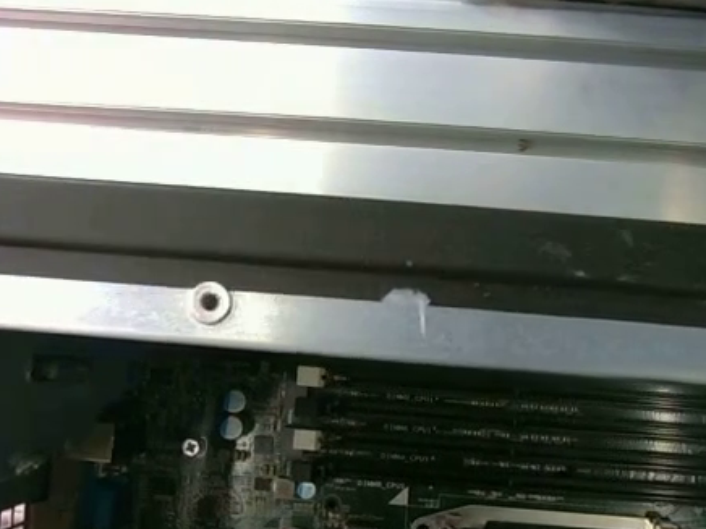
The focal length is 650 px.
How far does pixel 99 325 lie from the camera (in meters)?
0.08

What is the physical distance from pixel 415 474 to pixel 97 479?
0.11 metres

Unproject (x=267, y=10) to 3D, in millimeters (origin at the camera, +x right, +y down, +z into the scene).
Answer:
(-32, -96, 254)

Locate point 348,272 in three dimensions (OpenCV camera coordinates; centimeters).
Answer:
(0.0, 0.1, 7.6)

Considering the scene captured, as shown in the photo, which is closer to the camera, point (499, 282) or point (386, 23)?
point (499, 282)

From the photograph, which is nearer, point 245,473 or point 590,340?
point 590,340

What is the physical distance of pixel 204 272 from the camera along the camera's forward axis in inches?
3.04

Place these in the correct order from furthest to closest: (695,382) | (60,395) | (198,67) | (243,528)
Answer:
(198,67)
(243,528)
(60,395)
(695,382)

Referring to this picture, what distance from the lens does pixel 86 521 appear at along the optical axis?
210mm

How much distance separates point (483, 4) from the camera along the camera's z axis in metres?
0.26

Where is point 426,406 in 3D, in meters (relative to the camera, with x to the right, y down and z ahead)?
(0.025, 0.049, 0.216)

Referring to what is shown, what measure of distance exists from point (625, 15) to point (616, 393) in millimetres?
153

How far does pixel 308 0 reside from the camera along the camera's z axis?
10.08 inches

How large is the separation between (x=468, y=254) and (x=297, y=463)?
0.14m

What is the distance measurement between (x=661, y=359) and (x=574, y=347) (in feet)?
0.03

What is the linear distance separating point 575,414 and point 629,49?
5.82 inches

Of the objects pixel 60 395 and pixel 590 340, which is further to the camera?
pixel 60 395

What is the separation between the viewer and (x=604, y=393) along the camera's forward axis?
211mm

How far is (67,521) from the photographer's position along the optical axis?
0.20 metres

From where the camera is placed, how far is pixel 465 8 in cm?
26.1

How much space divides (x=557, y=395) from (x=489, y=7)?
0.511 feet

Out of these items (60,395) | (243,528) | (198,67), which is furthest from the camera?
(198,67)

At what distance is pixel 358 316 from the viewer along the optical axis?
7.5 centimetres
